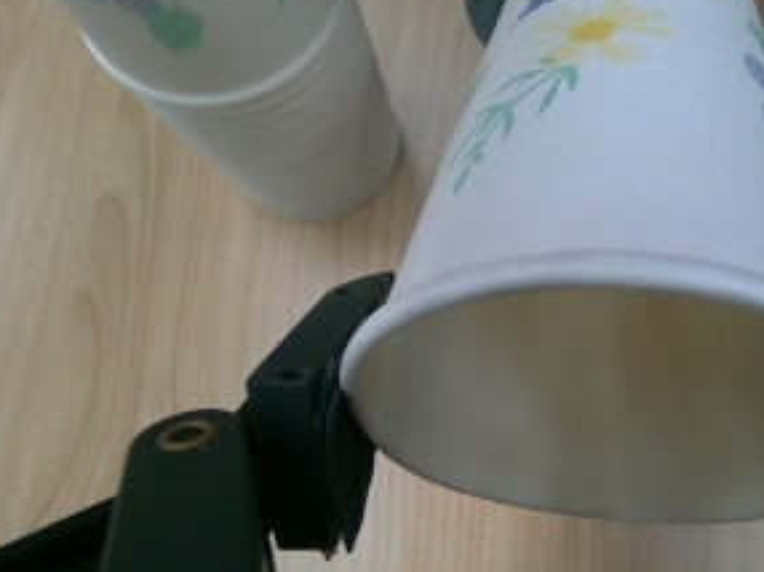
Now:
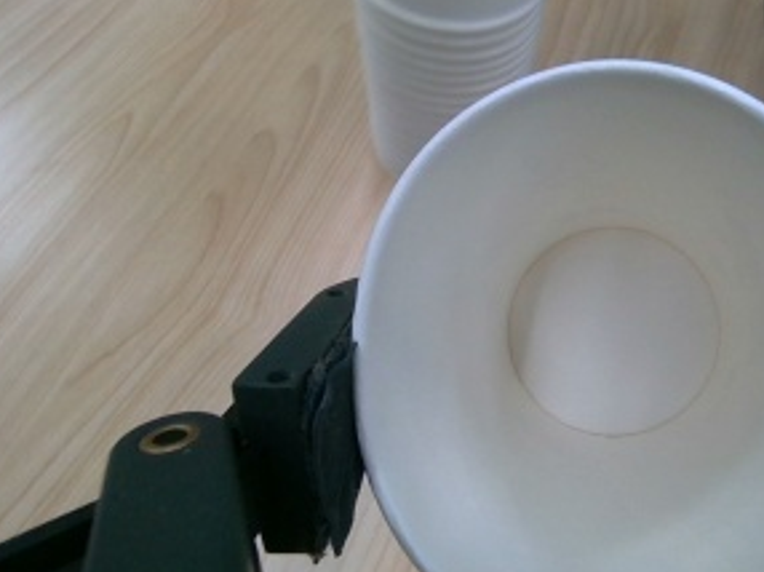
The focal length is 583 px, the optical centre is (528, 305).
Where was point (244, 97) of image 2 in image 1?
[64, 157]
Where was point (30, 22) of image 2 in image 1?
out of view
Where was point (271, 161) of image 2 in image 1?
[126, 233]
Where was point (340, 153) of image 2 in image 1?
[200, 198]
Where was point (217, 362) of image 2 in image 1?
hidden
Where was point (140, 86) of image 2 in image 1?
out of view
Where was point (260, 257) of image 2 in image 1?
[158, 355]
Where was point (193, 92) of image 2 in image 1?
[1, 167]
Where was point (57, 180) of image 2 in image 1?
out of view
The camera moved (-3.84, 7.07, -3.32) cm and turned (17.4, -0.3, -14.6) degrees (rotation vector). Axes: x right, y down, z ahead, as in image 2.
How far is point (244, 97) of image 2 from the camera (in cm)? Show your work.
In image 1: (64, 157)
Lens distortion: small
Corrected for the turn = (64, 157) rotated by (-17.4, 0.3, 14.6) degrees = (122, 231)
Disparity in y = 231 − 97 = 134 px
Pixels from centre = 231 − 305 = -74 px
Depth = (focal length × move down − pixels from centre × move ahead) ÷ disparity = (583 × 7.07 − (-74) × (-3.32)) ÷ 134 = (4121.81 − 245.68) ÷ 134 = 3876.13 ÷ 134 = 28.9 cm
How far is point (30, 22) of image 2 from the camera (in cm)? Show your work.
In image 1: out of view, so can't triangulate
Depth ≈ 29.6 cm
